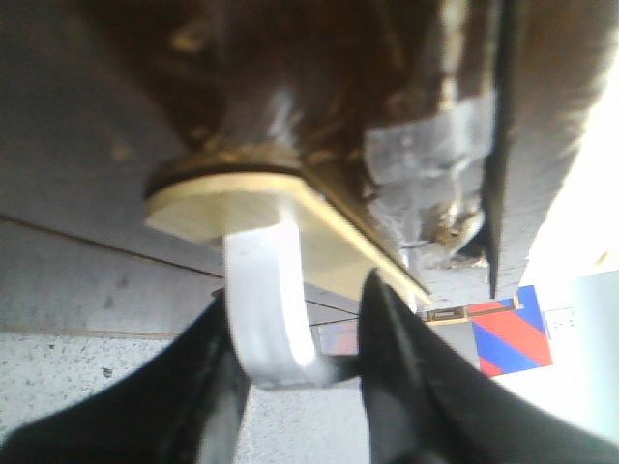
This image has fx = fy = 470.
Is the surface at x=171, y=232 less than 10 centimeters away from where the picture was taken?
yes
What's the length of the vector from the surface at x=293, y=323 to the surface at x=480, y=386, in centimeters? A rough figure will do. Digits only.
3
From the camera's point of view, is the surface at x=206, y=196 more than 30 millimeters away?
yes
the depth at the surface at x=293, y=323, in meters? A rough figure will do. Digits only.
0.09
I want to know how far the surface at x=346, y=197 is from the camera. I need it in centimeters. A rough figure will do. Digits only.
9
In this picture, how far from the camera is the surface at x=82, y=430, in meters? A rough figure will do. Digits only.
0.06
